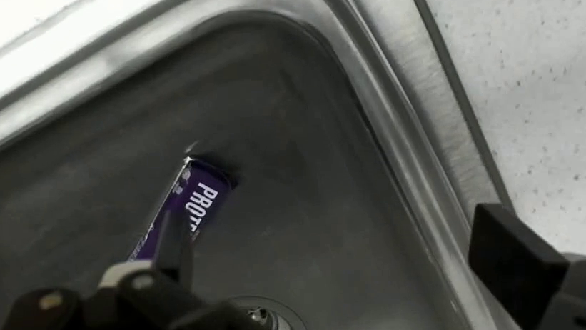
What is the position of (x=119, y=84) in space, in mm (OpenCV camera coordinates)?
(-133, -62, 388)

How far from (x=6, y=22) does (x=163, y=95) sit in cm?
15.4

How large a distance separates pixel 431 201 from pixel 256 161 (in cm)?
16.0

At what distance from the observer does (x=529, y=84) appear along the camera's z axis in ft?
0.959

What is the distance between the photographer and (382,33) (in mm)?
271

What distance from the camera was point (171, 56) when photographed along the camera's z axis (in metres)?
0.384

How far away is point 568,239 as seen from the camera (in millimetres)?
328

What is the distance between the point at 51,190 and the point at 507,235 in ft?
1.221

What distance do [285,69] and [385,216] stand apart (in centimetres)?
15.4

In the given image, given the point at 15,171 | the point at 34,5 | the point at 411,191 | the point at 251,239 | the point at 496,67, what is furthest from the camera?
the point at 251,239

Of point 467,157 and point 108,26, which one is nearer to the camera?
point 108,26

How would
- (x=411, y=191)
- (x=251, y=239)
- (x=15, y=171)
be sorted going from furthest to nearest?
(x=251, y=239) → (x=15, y=171) → (x=411, y=191)

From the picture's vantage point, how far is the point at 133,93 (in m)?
0.392

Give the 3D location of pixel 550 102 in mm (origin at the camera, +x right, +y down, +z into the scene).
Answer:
(136, -33, 297)

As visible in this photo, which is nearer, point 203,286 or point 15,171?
point 15,171

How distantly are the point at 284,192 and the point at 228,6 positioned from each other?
0.205 m

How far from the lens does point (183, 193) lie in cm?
41.3

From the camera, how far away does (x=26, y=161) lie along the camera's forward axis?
1.301 feet

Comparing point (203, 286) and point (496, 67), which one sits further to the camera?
point (203, 286)

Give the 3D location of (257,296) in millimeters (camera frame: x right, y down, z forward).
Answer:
(-33, 119, 474)

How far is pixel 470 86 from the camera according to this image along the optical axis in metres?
0.289

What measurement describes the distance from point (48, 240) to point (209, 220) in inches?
5.55

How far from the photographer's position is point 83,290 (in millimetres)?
451
